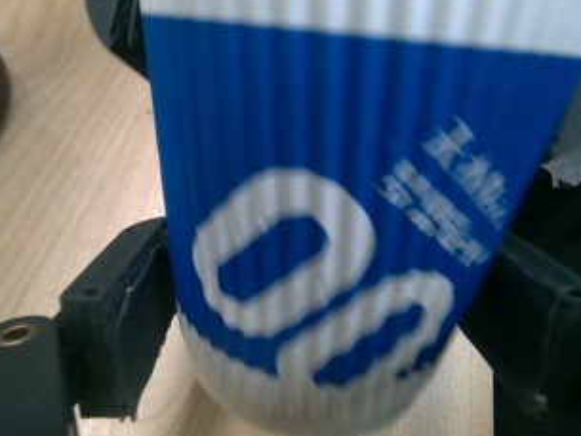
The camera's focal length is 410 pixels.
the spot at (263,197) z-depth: 2.2 inches
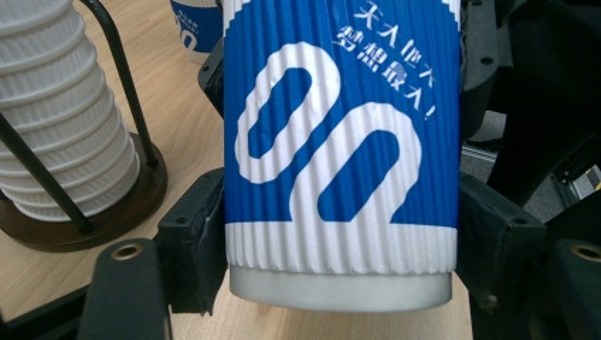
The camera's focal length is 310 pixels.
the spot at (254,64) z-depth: 2.5 inches
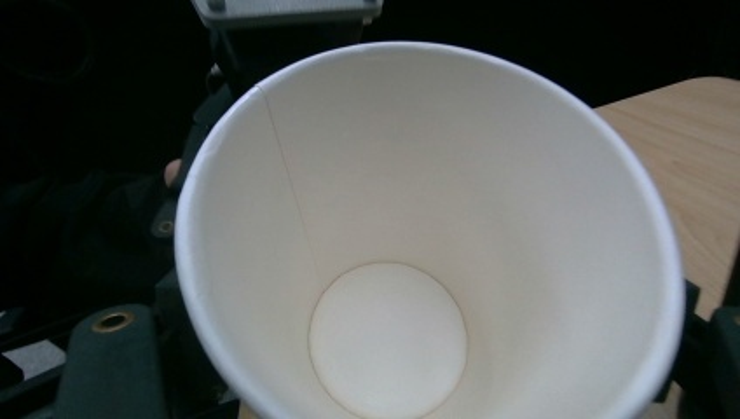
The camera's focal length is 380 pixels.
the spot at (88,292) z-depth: 13.5 inches
